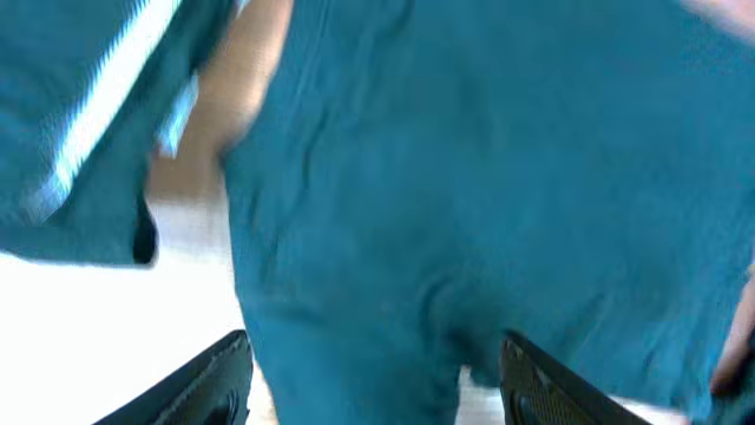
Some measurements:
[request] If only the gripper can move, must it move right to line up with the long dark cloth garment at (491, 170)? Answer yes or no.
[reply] Yes
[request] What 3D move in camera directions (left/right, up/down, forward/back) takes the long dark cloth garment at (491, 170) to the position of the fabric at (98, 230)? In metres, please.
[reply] 0.209 metres to the left, 0.041 metres down, 0.140 metres back
